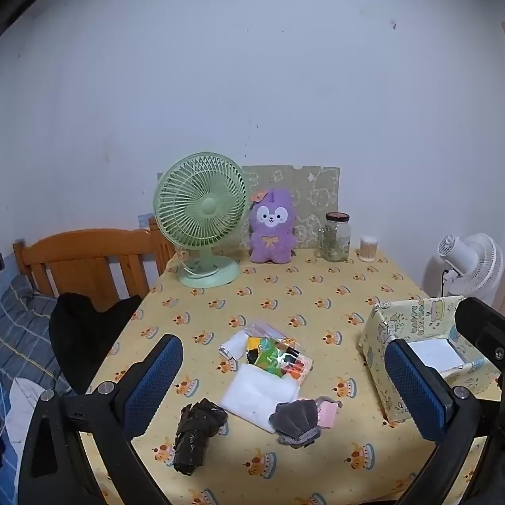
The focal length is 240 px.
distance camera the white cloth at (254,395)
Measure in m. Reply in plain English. The depth is 0.280 m.
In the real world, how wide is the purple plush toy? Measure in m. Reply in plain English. The purple plush toy: about 0.128 m.
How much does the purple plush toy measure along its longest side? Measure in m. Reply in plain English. I'd put the purple plush toy at 0.227 m.
